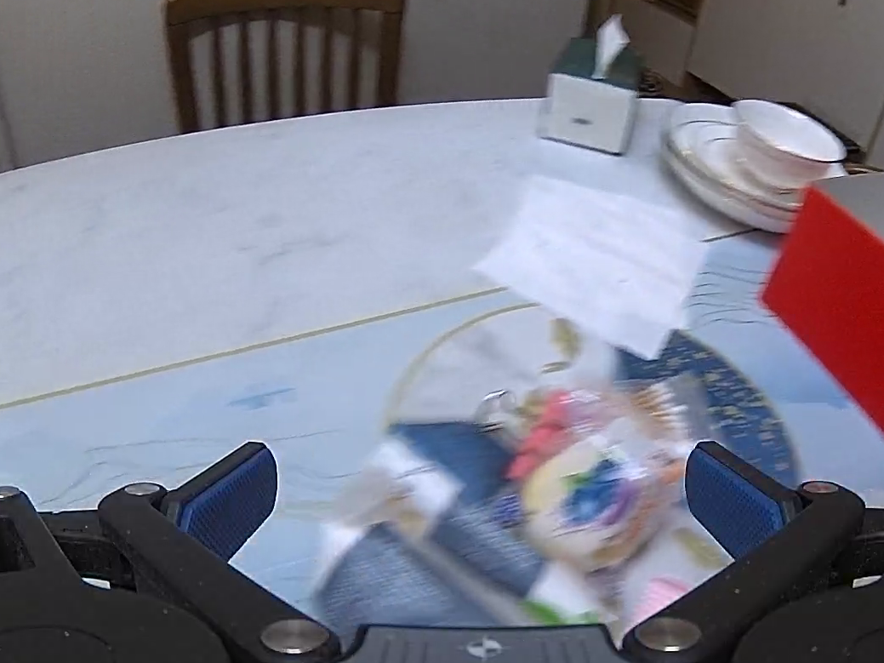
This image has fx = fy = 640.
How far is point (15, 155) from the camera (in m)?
1.00
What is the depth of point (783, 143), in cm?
56.9
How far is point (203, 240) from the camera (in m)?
0.45
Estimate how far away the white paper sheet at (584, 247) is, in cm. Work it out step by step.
True size ≈ 15.0 cm
Edge pixels: (517, 214), (685, 298)
Size in the image = √((685 − 517)² + (298 − 214)²) = 188 px
Depth = focal length × true size / size in the image = 640 × 15.0 / 188 = 51.1 cm
